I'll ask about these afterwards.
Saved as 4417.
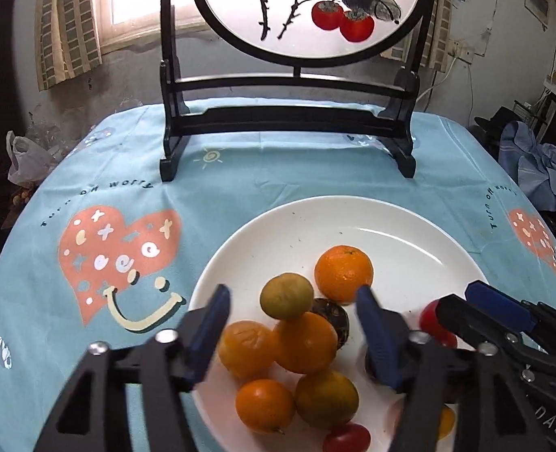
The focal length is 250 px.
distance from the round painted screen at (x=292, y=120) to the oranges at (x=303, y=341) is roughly 30 cm
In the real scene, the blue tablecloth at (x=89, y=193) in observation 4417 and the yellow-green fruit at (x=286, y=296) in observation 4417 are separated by 31 cm, point to point.
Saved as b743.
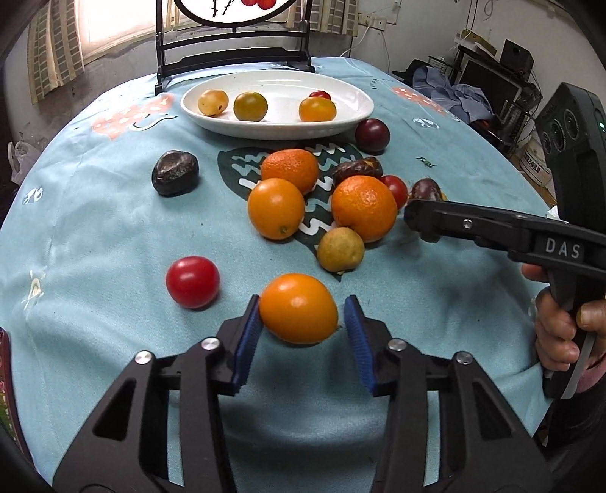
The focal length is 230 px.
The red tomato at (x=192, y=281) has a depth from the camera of 11 cm.
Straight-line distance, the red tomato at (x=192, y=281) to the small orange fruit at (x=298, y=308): 6 cm.
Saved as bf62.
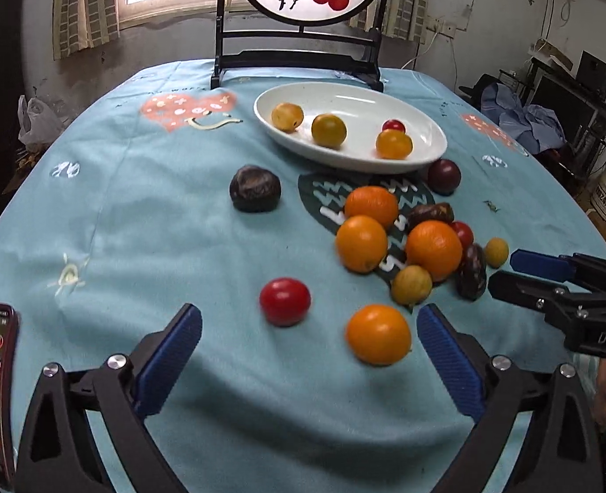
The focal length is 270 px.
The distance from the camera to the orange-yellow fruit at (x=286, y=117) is 29 cm.
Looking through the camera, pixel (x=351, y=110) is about 39 cm away.
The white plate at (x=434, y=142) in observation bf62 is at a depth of 32 cm.
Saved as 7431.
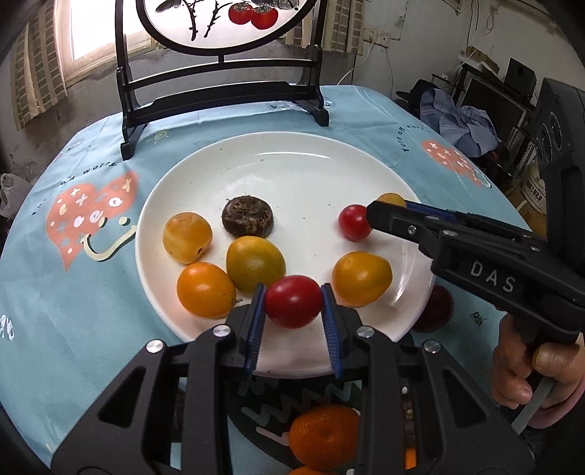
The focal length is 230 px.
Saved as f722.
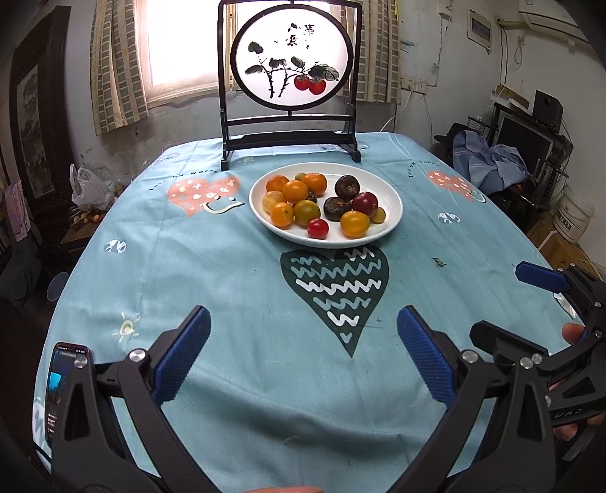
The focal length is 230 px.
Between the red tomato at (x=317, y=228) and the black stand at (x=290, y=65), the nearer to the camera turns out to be the red tomato.
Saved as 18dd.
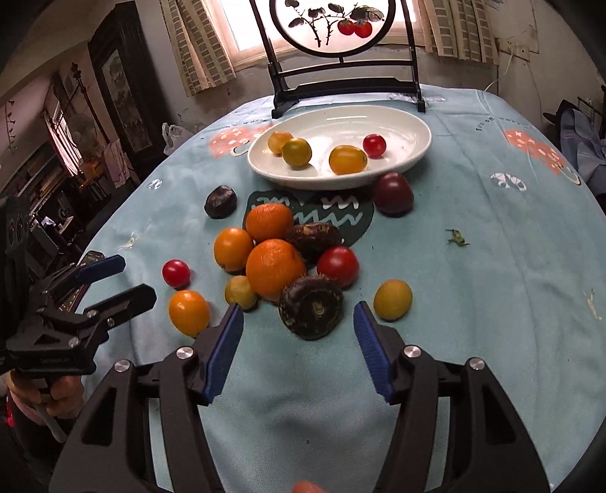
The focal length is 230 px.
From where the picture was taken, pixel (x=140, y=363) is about 16 cm away.
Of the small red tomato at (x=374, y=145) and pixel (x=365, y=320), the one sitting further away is the small red tomato at (x=374, y=145).
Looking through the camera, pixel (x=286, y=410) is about 12 cm away.
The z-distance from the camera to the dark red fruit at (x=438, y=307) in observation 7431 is 13 cm.
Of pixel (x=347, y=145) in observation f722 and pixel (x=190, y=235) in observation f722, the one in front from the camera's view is pixel (x=190, y=235) in observation f722.
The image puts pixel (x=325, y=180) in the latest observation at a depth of 21 cm.
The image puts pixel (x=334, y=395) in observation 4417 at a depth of 11 cm.
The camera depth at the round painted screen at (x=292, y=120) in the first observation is 34 cm.
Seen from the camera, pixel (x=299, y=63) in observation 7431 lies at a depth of 33 cm.
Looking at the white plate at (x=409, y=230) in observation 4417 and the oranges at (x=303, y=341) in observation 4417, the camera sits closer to the oranges.
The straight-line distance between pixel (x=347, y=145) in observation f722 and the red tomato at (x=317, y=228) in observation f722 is 41 cm.
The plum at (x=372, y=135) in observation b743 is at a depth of 22 cm.
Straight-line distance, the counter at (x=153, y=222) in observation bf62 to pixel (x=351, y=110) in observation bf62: 34 cm.
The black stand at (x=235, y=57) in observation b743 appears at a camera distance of 40 cm.
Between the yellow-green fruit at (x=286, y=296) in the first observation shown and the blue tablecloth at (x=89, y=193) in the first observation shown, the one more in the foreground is the yellow-green fruit.
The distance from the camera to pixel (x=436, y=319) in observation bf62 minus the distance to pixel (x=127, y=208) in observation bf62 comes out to -11 cm.
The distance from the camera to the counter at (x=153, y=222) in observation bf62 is 21 cm.
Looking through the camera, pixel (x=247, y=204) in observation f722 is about 41 cm away.
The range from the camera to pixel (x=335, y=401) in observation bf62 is 14 cm.
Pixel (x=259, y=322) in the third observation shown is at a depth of 16 cm.
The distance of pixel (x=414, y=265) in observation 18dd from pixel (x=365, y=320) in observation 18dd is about 9 cm.
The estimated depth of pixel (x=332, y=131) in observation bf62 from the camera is 28 cm.
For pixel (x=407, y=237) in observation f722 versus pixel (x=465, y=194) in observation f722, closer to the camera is pixel (x=407, y=237) in observation f722.
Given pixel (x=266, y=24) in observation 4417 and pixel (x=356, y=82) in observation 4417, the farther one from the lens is pixel (x=356, y=82) in observation 4417.
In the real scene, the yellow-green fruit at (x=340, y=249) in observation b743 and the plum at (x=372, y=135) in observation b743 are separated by 16 cm, point to point.
